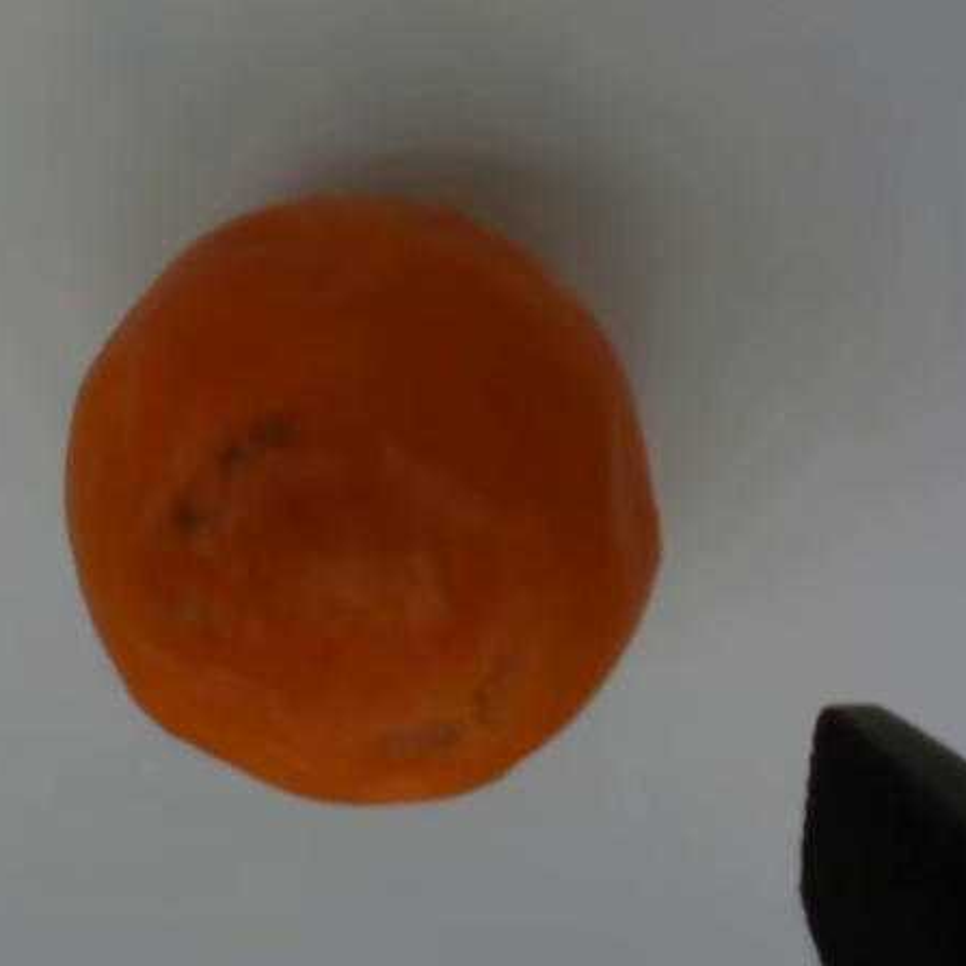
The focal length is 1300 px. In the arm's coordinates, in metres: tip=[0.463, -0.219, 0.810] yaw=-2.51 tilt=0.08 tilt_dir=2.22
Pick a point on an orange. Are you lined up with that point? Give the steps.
Orange: pixel (359, 495)
Where the gripper would land: (338, 650)
Offset right in the image ≈ 0.002 m
Offset up in the image ≈ 0.017 m
Image right, in the arm's axes = (cos(yaw), sin(yaw)) = (cos(-2.51), sin(-2.51)) = (-0.807, -0.590)
Image up, in the arm's axes = (-sin(yaw), cos(yaw)) = (0.590, -0.807)
Move = offset right · image right + offset up · image up = 0.002 · (-0.807, -0.590) + 0.017 · (0.590, -0.807) = (0.008, -0.015) m
Target = tip + move = (0.463, -0.219) + (0.008, -0.015) = (0.471, -0.234) m
Length of the move = √(0.008² + (-0.015)²) = 0.017 m
Lined up (within 0.02 m)? 0.017 < 0.02, so yes
